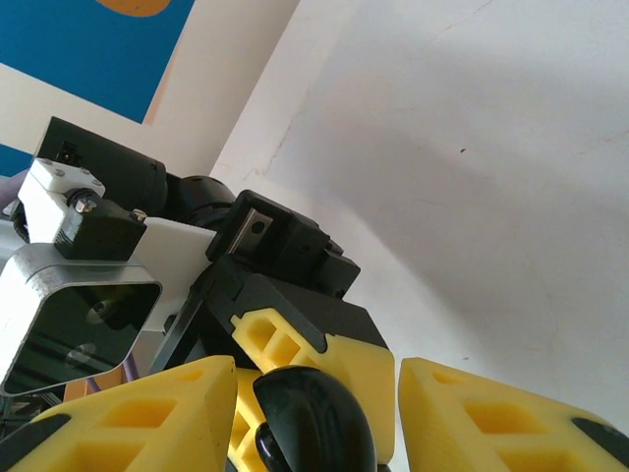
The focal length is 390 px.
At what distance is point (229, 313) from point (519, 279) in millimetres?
162

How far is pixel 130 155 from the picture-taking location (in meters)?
0.211

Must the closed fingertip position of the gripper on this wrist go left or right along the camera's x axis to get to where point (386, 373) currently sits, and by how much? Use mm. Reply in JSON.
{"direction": "right", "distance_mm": 23}

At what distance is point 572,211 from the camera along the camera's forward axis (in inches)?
7.92

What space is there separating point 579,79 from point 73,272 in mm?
267

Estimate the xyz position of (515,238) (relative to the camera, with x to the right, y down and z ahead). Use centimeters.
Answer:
(11.7, 0.1, 22.1)

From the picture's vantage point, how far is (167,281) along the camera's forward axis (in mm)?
161

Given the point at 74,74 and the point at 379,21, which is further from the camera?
the point at 74,74

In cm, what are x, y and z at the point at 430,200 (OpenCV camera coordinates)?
(8.6, -2.6, 27.9)

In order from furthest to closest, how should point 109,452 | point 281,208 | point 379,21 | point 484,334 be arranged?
point 379,21
point 484,334
point 281,208
point 109,452

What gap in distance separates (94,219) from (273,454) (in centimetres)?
8.4

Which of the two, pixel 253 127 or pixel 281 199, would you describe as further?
pixel 253 127

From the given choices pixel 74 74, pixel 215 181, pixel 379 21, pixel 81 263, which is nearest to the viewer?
pixel 81 263

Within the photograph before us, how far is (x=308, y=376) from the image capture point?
9.8 cm

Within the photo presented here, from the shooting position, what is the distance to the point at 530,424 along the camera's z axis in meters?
0.064

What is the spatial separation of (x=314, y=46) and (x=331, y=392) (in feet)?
1.655

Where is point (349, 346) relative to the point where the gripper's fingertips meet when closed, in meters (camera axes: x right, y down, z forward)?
(0.010, 0.001, 0.029)

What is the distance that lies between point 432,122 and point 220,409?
277mm

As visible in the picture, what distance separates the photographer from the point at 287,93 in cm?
53.2

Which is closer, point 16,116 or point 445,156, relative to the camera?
point 445,156

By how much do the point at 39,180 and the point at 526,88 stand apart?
0.266 m

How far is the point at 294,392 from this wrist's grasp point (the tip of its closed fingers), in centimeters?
0.7

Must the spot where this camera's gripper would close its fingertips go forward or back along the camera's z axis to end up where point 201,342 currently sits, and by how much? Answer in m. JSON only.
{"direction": "forward", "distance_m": 0.058}

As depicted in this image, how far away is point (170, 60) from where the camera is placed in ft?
2.072

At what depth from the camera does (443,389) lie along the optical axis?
2.85 inches

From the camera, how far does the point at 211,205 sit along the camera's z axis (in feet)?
0.736

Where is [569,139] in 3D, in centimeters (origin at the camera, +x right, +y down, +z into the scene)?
(14.3, -5.4, 21.3)
